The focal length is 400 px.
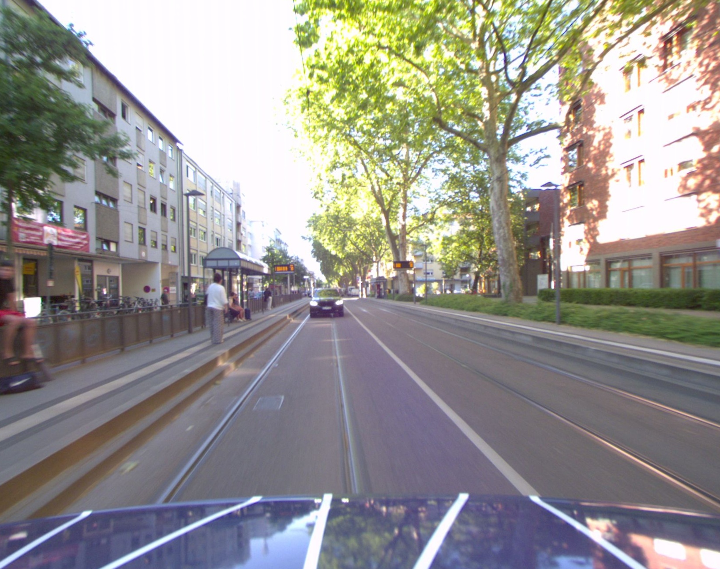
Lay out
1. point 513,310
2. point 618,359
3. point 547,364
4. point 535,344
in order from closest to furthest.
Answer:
point 618,359, point 547,364, point 535,344, point 513,310

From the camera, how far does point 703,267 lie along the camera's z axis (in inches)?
890

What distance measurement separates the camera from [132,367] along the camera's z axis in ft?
23.8

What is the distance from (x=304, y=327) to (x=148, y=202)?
19702mm

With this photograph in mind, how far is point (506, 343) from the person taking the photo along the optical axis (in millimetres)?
11363

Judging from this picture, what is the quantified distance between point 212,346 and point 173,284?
96.2 feet

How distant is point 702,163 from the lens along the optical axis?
2206cm

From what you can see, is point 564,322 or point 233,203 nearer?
point 564,322

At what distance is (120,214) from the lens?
2522cm

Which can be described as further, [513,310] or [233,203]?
[233,203]

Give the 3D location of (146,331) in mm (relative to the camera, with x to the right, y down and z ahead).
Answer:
(-5398, 1198, 9642)

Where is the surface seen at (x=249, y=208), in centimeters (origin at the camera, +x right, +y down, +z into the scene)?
(-1901, -1266, 6627)

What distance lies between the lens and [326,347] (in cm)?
1159

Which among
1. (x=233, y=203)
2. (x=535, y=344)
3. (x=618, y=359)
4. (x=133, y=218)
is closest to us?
(x=618, y=359)

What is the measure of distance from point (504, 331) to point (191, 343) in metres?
9.22

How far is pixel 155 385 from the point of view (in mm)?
5698

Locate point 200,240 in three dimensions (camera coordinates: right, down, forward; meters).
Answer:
(-16.84, -4.55, 40.54)

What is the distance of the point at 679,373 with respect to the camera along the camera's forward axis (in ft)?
21.5

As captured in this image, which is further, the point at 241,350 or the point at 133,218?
the point at 133,218

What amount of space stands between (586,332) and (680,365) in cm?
496

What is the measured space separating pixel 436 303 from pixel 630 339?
1779cm

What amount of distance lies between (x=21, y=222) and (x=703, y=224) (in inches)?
1193

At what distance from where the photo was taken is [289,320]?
66.7ft
